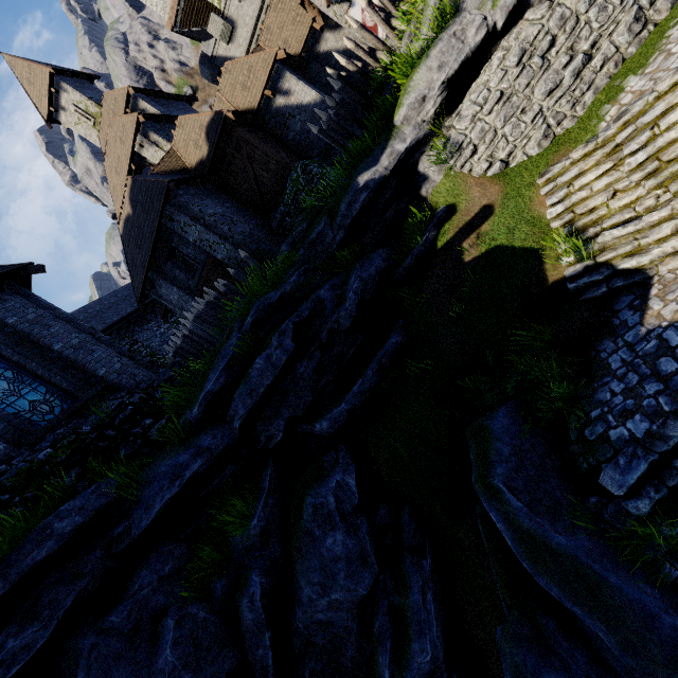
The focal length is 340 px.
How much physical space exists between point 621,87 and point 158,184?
1615cm

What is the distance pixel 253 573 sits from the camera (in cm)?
710

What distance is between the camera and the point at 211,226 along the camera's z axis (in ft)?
50.6

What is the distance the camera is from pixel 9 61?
86.2ft

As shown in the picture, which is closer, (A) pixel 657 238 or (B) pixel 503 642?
(B) pixel 503 642

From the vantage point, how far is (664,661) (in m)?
4.04

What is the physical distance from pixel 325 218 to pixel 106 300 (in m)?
25.2

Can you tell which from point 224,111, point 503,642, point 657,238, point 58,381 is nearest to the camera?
point 503,642

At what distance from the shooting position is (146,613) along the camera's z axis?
673cm

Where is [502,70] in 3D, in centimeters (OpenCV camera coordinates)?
(420, -689, 870)

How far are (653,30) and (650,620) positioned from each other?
1181cm

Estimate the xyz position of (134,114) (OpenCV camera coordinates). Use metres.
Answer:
(-11.60, -12.68, 19.19)

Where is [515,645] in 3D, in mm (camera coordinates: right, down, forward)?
(2480, 4311, 4766)

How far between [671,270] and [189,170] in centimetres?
1939

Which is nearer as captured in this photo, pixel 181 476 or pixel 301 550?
pixel 301 550

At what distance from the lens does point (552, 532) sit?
500 centimetres

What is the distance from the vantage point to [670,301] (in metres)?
5.91

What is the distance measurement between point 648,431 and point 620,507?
4.02 ft

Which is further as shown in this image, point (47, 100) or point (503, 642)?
point (47, 100)

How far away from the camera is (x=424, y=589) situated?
6.99m

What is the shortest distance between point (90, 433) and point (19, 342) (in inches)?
158

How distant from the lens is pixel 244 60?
17641 mm

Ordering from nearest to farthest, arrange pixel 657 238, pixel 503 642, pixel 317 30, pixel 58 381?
pixel 503 642, pixel 657 238, pixel 58 381, pixel 317 30
